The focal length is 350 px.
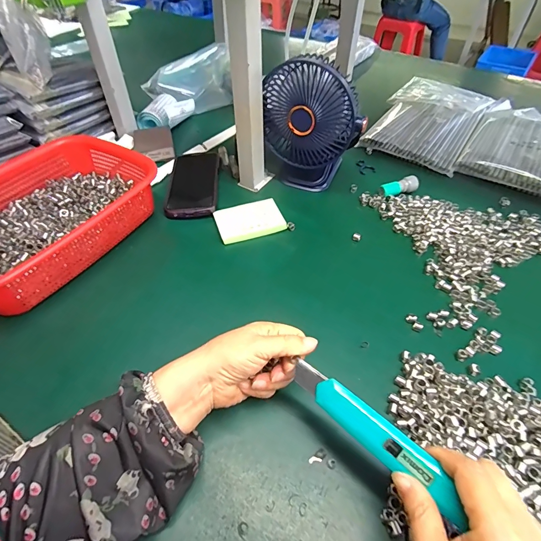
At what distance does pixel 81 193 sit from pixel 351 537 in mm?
534

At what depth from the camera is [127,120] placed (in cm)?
67.5

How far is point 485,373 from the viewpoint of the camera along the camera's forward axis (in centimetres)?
35.7

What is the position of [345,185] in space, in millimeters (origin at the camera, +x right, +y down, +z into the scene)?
(127, -144, 591)

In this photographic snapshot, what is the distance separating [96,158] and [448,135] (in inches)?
25.32

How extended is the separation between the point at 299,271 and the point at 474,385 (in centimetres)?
22.9

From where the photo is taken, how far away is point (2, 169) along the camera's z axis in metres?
0.50

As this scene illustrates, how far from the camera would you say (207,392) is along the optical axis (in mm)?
289

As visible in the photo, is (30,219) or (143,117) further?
(143,117)

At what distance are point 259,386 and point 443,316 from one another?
239 millimetres

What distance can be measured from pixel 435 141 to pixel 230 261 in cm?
47.3

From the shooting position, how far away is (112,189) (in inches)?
20.88

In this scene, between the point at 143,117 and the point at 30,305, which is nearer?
the point at 30,305

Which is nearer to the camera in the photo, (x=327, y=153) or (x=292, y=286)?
(x=292, y=286)

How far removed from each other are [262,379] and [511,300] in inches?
13.19

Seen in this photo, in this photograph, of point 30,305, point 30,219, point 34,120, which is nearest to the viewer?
point 30,305

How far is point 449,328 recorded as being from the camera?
1.305 ft

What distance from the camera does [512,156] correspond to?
2.072 ft

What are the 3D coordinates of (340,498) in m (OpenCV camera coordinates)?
(0.058, 0.188, 0.288)

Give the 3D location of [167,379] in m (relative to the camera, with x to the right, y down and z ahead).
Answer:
(-0.084, 0.089, 0.283)

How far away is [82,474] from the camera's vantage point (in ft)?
0.81

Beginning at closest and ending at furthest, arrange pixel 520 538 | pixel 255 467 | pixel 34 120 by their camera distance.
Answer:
pixel 520 538, pixel 255 467, pixel 34 120

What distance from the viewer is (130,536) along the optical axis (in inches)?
9.69
